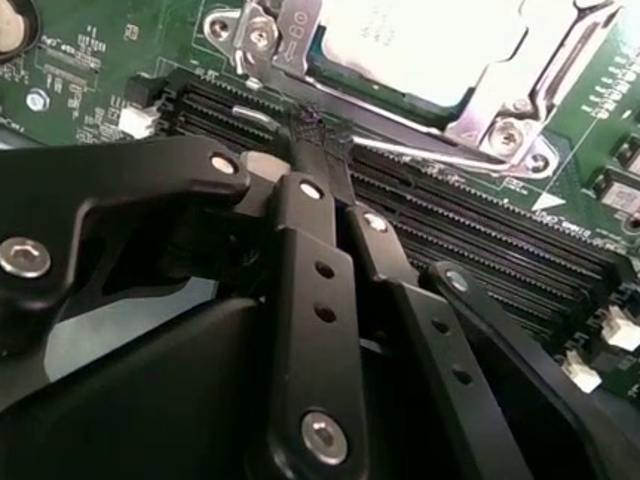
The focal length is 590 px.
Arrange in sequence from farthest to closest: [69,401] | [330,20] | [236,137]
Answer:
[236,137]
[330,20]
[69,401]

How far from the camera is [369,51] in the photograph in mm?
147

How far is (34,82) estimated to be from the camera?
17.8cm

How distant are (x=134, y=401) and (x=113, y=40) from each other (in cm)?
13.2

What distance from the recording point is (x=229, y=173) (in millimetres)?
111

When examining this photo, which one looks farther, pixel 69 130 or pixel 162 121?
pixel 69 130

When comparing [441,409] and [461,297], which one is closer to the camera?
[441,409]

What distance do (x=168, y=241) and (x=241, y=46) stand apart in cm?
7.0

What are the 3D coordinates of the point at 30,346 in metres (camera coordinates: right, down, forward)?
(-0.035, 0.013, 0.070)

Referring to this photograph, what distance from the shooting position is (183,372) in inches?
2.88

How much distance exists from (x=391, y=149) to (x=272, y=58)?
0.04 meters

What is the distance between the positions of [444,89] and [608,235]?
65mm

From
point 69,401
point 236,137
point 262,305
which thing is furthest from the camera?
point 236,137

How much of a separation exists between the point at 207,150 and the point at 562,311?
124mm

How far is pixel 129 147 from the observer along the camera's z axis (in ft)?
0.33

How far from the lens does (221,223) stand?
0.11m

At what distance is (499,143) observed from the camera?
0.16 meters

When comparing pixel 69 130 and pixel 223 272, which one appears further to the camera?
pixel 69 130

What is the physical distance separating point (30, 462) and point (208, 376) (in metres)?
0.02

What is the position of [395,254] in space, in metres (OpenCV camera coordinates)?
(0.015, 0.003, 0.121)

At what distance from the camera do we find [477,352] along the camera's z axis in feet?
0.36

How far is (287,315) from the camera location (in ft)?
0.26

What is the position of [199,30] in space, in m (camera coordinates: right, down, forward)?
(-0.034, -0.059, 0.159)
